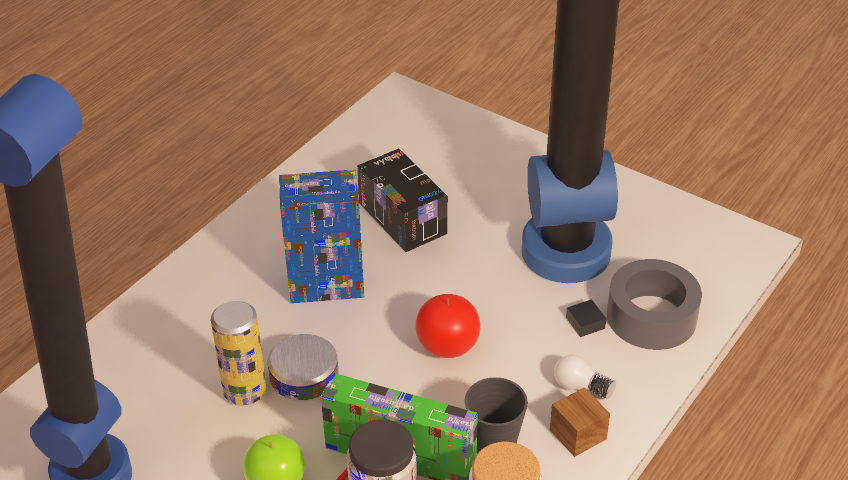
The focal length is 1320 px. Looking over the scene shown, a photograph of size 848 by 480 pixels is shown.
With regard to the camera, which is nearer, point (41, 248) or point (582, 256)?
point (41, 248)

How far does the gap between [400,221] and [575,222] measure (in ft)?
0.772

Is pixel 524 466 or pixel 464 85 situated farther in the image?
pixel 464 85

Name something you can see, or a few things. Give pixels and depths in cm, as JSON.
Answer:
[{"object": "box", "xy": [403, 199], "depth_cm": 176.6}, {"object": "can", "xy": [239, 352], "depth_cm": 152.9}]

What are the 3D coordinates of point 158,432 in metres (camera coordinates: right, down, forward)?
(-0.315, 0.228, 1.568)

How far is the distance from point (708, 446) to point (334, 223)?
1011 mm

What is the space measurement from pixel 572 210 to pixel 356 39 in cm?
171.0

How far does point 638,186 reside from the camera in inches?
74.40

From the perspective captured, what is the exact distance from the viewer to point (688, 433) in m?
2.363

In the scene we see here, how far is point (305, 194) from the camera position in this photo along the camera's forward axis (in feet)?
5.336

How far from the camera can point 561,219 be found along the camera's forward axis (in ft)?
5.527

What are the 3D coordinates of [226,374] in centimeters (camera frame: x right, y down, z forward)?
(-23.3, 15.9, 156.0)

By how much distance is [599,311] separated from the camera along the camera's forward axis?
5.520 feet

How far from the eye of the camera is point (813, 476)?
2.291 metres

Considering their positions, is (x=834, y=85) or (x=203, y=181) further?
(x=834, y=85)

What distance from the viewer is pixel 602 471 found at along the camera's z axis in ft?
4.990

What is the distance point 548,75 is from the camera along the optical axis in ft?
10.377

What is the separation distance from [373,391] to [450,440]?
10.5 cm
